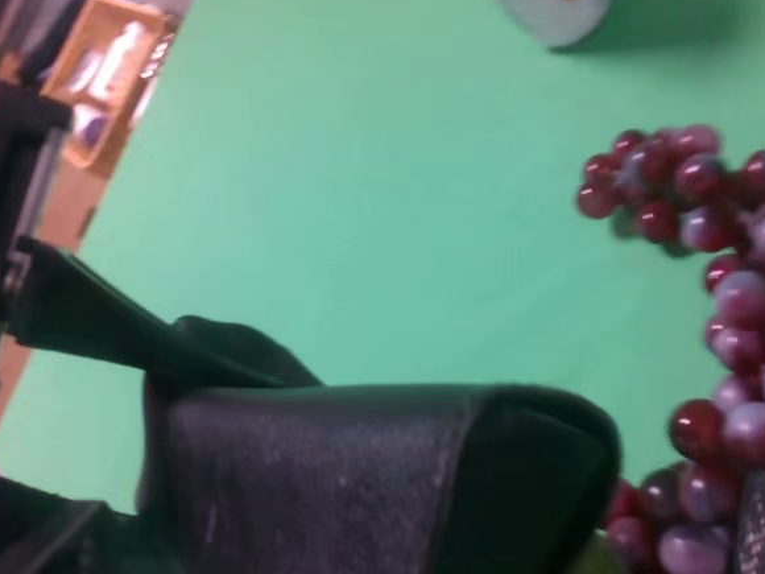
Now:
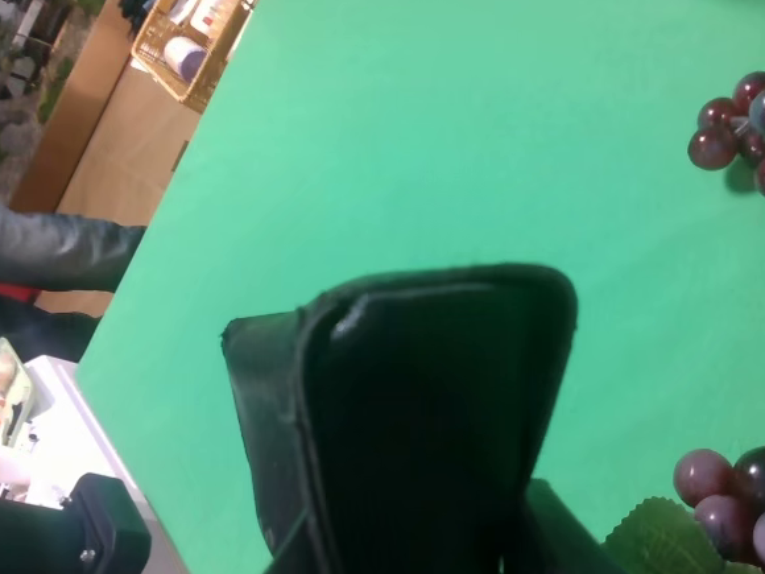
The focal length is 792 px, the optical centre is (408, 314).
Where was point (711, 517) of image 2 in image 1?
[622, 538]
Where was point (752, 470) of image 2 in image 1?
[653, 491]
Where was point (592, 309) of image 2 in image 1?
[503, 352]
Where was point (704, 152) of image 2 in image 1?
[590, 203]
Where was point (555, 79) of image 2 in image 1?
[453, 140]
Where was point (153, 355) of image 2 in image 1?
[72, 429]
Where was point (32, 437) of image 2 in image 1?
out of view
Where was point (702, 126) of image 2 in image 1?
[584, 180]
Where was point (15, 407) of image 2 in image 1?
out of view
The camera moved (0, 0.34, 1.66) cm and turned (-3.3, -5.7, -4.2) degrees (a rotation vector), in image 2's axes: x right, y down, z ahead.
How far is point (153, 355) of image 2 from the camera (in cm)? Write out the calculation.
In image 1: (72, 429)
Lens distortion: small
With the camera's turn undone = (72, 429) rotated by (3.3, 5.7, 4.2) degrees = (158, 358)
Disparity in x = 158 - 153 = 5 px, too small to triangulate
Depth ≈ 62.7 cm
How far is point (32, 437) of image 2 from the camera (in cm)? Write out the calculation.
In image 1: out of view, so can't triangulate
Depth ≈ 99.1 cm
